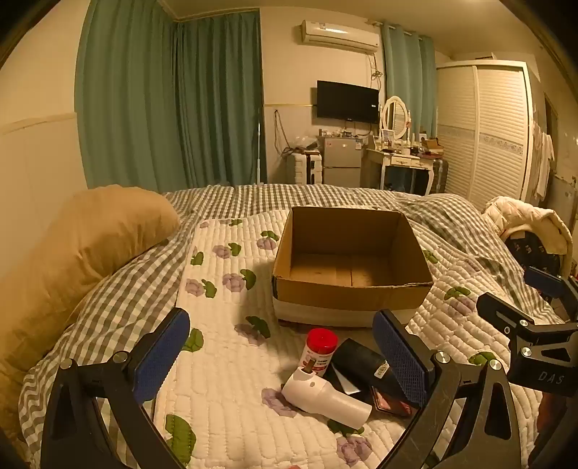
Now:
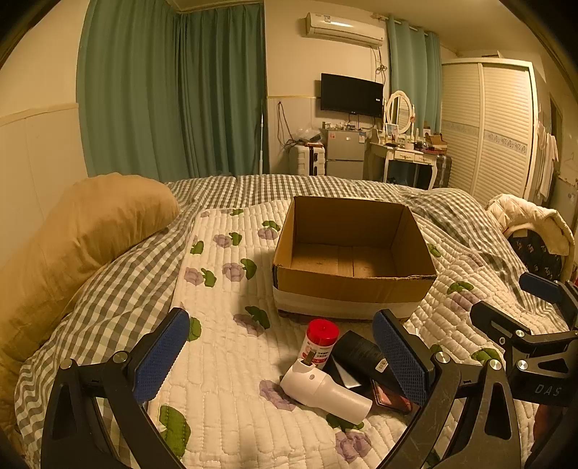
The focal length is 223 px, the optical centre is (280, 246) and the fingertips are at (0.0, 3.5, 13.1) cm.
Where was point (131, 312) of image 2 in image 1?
[134, 324]
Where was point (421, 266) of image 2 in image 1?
[418, 273]
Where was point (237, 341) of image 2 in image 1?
[238, 351]
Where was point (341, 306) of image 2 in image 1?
[340, 315]
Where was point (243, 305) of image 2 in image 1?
[244, 315]
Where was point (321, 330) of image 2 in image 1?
[320, 338]
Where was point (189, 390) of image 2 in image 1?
[193, 399]
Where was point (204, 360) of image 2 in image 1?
[207, 370]
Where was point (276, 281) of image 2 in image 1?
[275, 292]
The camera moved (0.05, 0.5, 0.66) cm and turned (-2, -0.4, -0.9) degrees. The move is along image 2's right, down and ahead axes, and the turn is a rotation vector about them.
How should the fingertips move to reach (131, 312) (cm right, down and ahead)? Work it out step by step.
Same point in image 1: (134, 324)
Lens distortion: too large to triangulate
Estimated depth ≈ 19.4 cm
Right of the camera ≈ -16.1 cm
Down from the camera ≈ 7.1 cm
Offset = (right, down, depth) − fingertips = (-16.1, 7.1, 19.4) − (0.0, 3.5, 13.1) = (-16.1, 3.6, 6.3) cm
Would closing now pinch that exact spot? no
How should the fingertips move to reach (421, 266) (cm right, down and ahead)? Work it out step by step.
Same point in image 1: (418, 273)
Lens distortion: too large to triangulate
Estimated depth ≈ 28.6 cm
Right of the camera ≈ 21.3 cm
Down from the camera ≈ 2.9 cm
Offset = (right, down, depth) − fingertips = (21.3, 2.9, 28.6) − (0.0, 3.5, 13.1) = (21.3, -0.6, 15.5) cm
Would closing now pinch that exact spot? no
